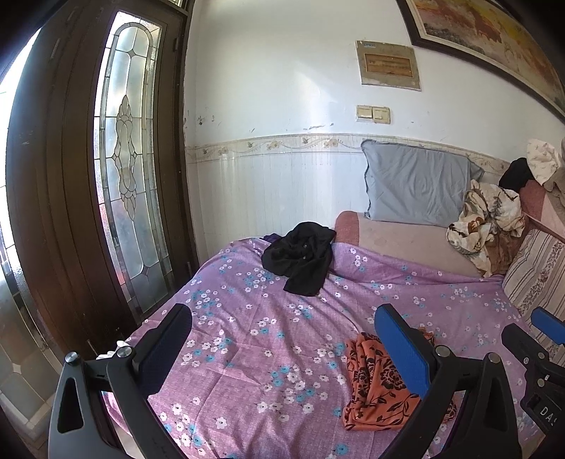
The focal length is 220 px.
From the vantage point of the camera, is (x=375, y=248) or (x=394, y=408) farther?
(x=375, y=248)

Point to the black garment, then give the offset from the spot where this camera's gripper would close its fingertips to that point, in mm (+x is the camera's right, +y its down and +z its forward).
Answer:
[300,258], offset (72, 24, 703)

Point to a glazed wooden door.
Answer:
[124,177]

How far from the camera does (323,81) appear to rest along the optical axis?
85.7 centimetres

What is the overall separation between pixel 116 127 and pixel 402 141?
4.374 feet

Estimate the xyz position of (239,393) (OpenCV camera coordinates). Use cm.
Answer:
(-8.7, 31.1, 36.2)

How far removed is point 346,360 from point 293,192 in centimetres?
86.0

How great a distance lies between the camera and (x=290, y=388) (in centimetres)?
38.1

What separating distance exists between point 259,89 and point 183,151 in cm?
54.4

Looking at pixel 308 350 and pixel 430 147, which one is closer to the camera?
pixel 308 350

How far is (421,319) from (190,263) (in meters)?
1.249

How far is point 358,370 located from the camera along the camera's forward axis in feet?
1.182

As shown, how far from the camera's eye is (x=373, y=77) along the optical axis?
780 millimetres

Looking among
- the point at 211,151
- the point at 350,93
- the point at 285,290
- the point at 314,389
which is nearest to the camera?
the point at 314,389

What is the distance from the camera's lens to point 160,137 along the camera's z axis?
0.899 m

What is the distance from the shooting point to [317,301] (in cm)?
68.4

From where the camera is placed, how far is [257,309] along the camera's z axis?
0.654 meters

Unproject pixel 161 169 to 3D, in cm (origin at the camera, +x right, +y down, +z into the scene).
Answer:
(-62.6, -38.3, 96.0)

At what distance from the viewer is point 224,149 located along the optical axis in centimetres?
112.0
